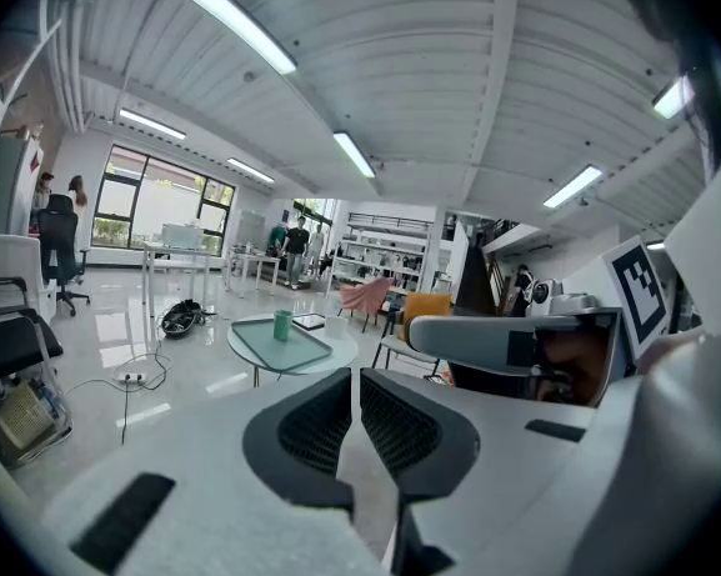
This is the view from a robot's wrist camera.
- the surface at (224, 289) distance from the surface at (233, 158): 2.52 meters
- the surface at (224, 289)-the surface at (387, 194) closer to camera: the surface at (224, 289)
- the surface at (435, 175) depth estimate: 3.00 meters
